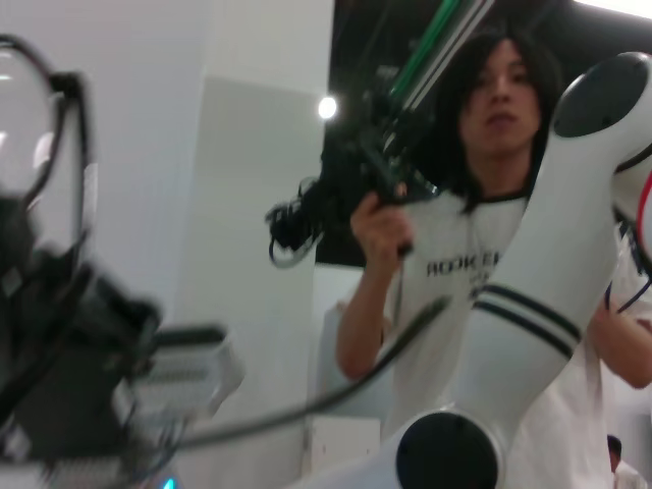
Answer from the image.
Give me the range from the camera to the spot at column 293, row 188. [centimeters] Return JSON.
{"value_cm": 189.7}
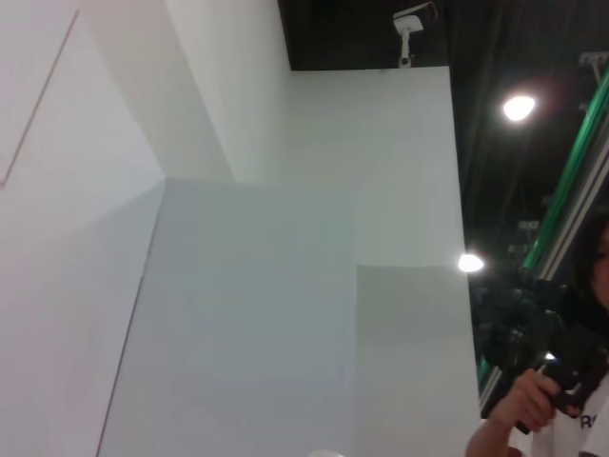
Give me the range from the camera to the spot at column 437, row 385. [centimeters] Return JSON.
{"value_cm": 190.9}
